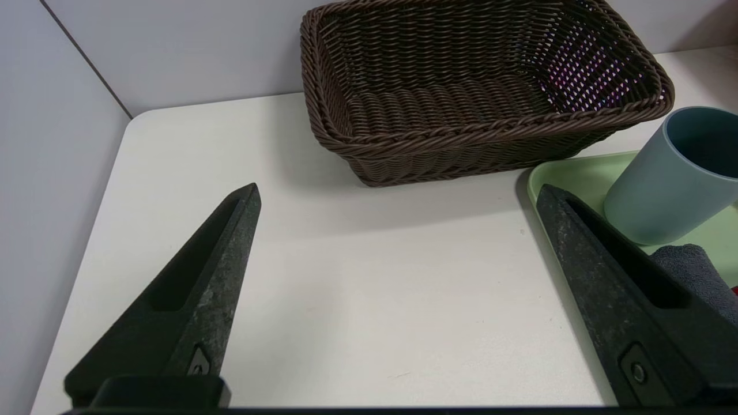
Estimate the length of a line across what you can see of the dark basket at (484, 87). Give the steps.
Actual size ≈ 29.9 cm
Opposite edges: (305, 100), (655, 59)
Size in the image = √((655 - 305)² + (100 - 59)²) = 352 px
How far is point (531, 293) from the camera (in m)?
0.307
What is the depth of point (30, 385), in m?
0.289
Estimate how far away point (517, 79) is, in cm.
43.9
